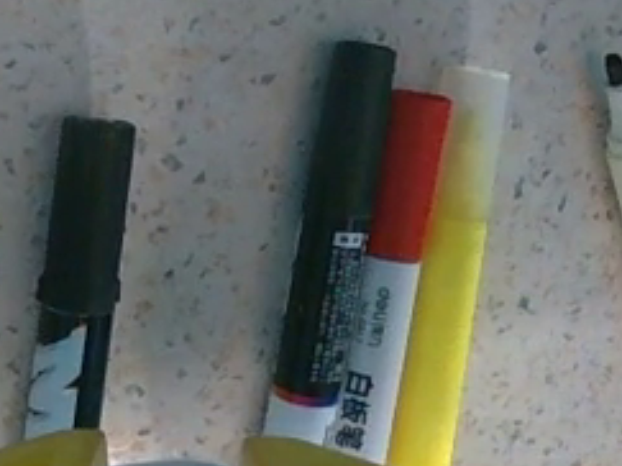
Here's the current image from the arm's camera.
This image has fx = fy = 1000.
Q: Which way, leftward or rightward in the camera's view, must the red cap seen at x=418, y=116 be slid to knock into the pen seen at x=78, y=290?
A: Leftward
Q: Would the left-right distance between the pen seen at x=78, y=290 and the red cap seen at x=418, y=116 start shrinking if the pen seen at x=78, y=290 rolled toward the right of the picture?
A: Yes
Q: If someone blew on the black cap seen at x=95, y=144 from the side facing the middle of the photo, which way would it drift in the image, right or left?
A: Left
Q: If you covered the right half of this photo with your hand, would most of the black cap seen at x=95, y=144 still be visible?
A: Yes
